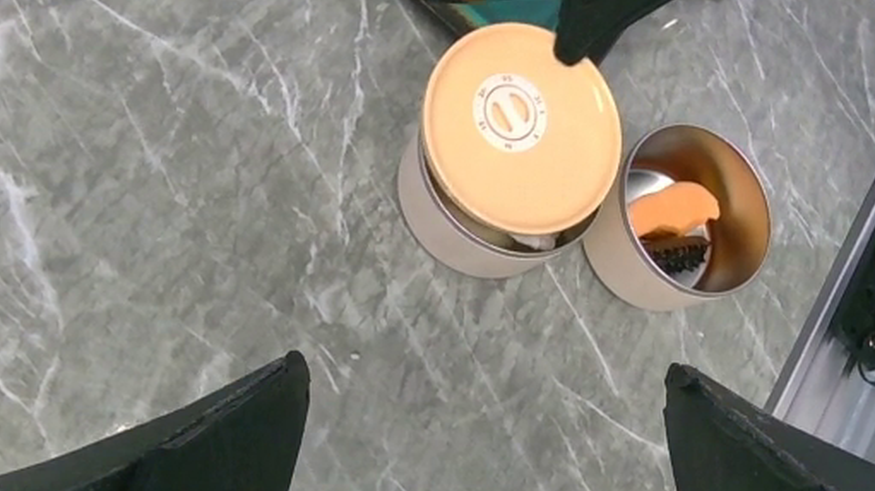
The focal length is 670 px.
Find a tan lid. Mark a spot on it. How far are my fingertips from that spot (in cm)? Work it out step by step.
Where the fingertips would meet: at (484, 376), depth ≈ 14.9 cm
Tan lid: at (519, 125), depth ≈ 36.2 cm
Ahead = object depth − fingertip depth = 36.2 − 14.9 = 21.3 cm
Right of the fingertips ≈ 1.0 cm
Down from the fingertips ≈ -11.0 cm
Total distance = √(ahead² + right² + down²) = √(21.3² + 1.0² + (-11.0)²) = 24.0 cm
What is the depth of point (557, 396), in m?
0.43
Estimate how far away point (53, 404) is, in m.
0.32
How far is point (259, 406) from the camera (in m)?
0.12
